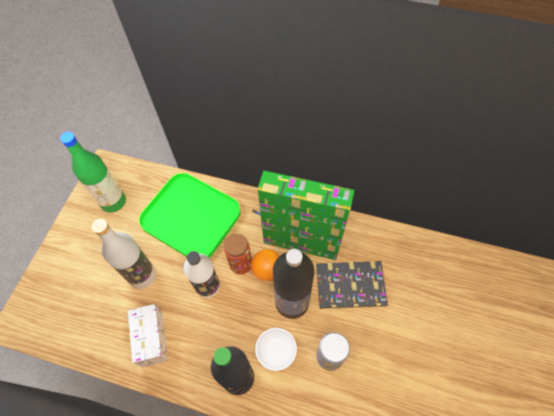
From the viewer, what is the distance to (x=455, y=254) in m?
1.165

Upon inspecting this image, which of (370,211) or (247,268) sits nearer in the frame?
(247,268)

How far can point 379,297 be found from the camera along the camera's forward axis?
1.101 meters

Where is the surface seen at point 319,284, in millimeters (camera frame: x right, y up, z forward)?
(110, -197, 1120)

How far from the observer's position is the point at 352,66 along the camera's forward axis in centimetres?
121.7

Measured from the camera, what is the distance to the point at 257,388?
3.333ft

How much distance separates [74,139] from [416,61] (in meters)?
0.875

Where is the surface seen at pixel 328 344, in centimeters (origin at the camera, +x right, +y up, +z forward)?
(11.2, -29.5, 94.2)

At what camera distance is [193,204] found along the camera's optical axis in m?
1.248

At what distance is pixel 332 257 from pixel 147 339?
0.499m

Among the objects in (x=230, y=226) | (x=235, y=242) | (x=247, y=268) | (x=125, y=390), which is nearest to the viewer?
(x=235, y=242)

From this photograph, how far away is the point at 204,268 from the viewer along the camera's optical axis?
99.0cm

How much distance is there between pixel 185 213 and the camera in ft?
4.049

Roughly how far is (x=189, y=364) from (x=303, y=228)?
42.6 cm

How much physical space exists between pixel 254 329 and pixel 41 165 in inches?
67.80

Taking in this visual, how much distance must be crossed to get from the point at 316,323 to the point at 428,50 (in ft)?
2.442

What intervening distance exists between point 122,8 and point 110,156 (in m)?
0.435

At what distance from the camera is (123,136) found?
7.619 feet

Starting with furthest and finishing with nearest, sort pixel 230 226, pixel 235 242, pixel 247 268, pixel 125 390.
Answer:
1. pixel 125 390
2. pixel 230 226
3. pixel 247 268
4. pixel 235 242

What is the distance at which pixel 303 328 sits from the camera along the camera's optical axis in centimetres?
108.0

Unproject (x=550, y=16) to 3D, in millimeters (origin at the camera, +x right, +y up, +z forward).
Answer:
(1197, 838, 1901)

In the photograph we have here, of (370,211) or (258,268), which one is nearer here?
(258,268)
